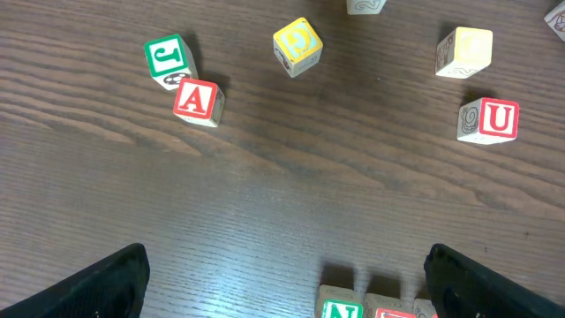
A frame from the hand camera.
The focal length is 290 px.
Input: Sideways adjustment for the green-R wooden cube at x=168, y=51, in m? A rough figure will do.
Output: 0.09m left.
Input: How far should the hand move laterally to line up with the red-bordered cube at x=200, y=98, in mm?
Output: 65mm left.
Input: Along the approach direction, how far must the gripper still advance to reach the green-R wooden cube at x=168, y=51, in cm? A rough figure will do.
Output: 17cm.
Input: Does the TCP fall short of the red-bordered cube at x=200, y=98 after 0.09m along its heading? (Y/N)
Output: Y.
